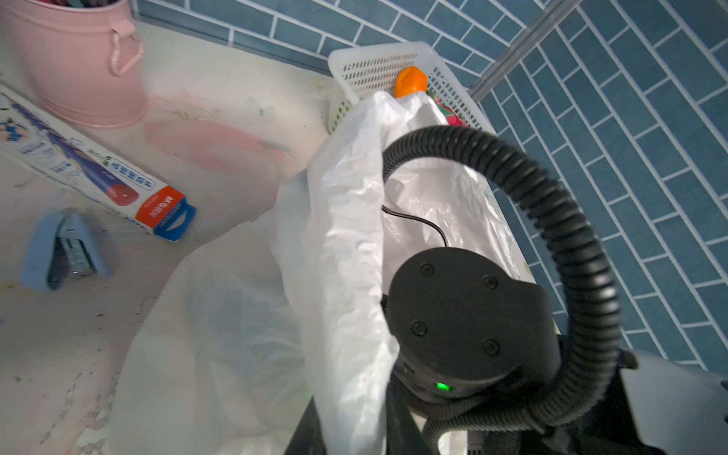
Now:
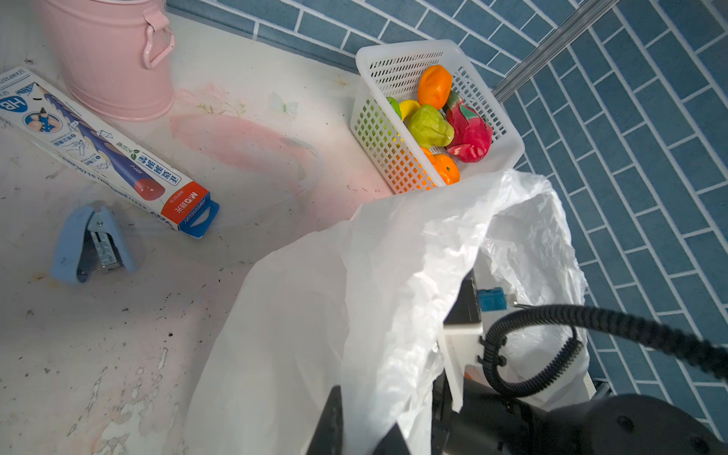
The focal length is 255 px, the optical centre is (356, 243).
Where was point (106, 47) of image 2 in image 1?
[72, 55]
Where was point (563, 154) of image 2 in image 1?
[539, 148]
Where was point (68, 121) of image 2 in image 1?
[37, 130]
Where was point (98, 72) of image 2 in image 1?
[65, 80]
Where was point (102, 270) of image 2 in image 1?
[75, 276]
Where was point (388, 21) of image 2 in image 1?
[362, 25]
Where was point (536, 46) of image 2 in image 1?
[508, 46]
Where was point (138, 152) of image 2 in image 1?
[110, 159]
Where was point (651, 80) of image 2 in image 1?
[615, 74]
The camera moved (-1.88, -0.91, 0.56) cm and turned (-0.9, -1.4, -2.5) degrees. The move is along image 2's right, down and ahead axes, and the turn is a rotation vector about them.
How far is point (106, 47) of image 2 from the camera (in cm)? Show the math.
Same point in image 1: (72, 55)
Lens distortion: small, but non-square pixels can throw off triangulation
Depth by eye: about 21.0 cm
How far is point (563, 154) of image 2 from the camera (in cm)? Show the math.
Same point in image 1: (539, 148)
Lens distortion: small
Corrected for the turn = (539, 148) rotated by (0.9, 1.4, 2.5) degrees = (554, 150)
Shift in x = 554 - 563 = -9 px, too small to triangulate
Depth by eye: about 62.1 cm
